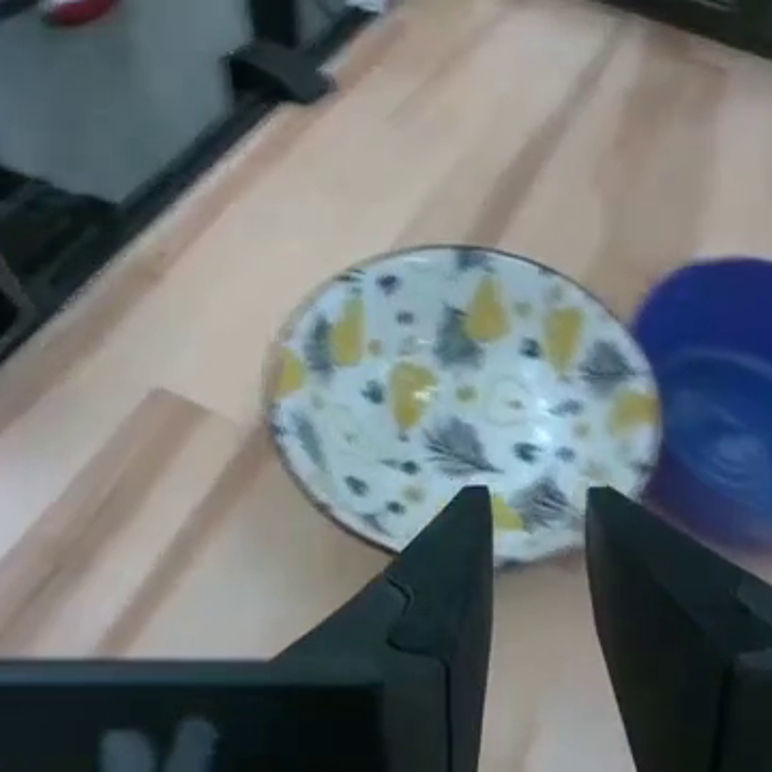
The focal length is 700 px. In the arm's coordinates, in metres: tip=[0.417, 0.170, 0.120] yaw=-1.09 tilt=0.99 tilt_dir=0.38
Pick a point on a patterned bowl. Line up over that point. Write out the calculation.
Patterned bowl: at (459, 408)
Where the gripper would land: (440, 697)
Gap right in the image ≈ 0.003 m
Gap up in the image ≈ 0.099 m
Image right, in the arm's axes = (cos(yaw), sin(yaw)) = (cos(-1.09), sin(-1.09)) = (0.462, -0.887)
Image up, in the arm's axes = (-sin(yaw), cos(yaw)) = (0.887, 0.462)
Move = gap right · image right + gap up · image up = 0.003 · (0.462, -0.887) + 0.099 · (0.887, 0.462) = (0.089, 0.043) m
New position = tip + move = (0.417, 0.170) + (0.089, 0.043) = (0.506, 0.213) m
Length of the move = √(0.089² + 0.043²) = 0.099 m
Already lined up (within 0.02 m)? 0.099 ≥ 0.02, so no
